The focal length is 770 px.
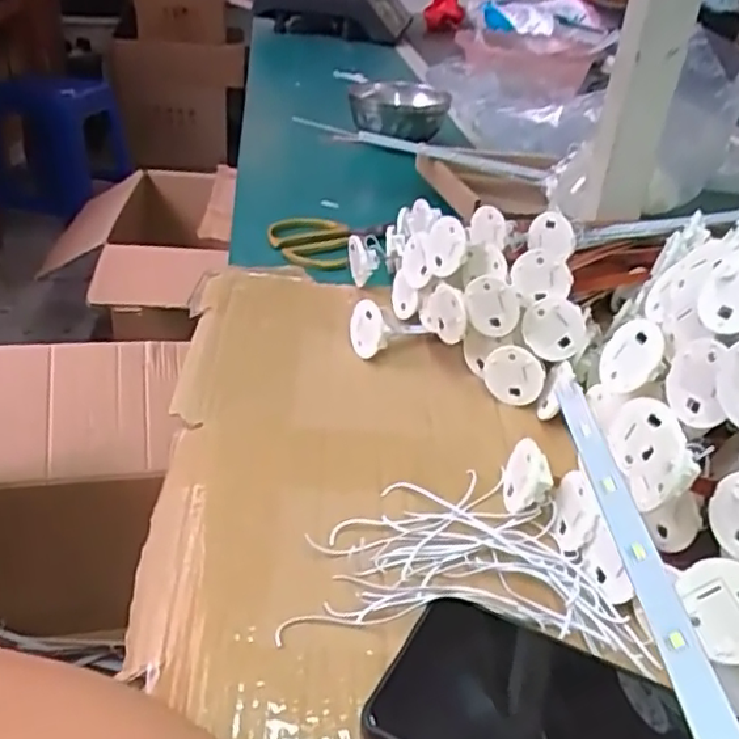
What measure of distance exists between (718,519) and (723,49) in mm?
527

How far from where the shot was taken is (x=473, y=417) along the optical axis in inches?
19.16

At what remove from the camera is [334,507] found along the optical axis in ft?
1.306

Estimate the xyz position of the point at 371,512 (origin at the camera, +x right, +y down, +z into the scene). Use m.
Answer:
(0.001, 0.075, 0.399)

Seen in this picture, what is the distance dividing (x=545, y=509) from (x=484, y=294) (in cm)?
14.8

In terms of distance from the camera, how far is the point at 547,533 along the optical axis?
1.290ft

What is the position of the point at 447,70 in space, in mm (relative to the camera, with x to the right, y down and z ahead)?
(133, -509, 1306)

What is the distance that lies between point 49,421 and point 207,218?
36.60 inches

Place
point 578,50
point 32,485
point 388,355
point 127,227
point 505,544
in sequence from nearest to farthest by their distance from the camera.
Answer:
1. point 505,544
2. point 388,355
3. point 32,485
4. point 578,50
5. point 127,227

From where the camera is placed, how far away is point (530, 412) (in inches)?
19.23

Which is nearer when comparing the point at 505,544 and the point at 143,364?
the point at 505,544

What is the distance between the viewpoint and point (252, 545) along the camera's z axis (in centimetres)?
38.0

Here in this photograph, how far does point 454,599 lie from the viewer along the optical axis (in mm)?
339

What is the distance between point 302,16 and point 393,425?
1.442 meters

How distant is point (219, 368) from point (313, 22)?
1.453 metres

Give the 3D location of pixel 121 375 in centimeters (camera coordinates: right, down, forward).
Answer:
(-36.7, 0.9, 113.5)

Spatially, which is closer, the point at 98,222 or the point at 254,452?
the point at 254,452

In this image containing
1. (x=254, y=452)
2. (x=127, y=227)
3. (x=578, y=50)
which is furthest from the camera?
(x=127, y=227)

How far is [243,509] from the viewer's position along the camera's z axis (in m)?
0.404

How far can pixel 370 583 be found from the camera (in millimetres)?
358

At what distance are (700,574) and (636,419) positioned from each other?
83mm

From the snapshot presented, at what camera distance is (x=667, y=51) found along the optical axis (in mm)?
578

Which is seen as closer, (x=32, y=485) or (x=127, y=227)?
(x=32, y=485)
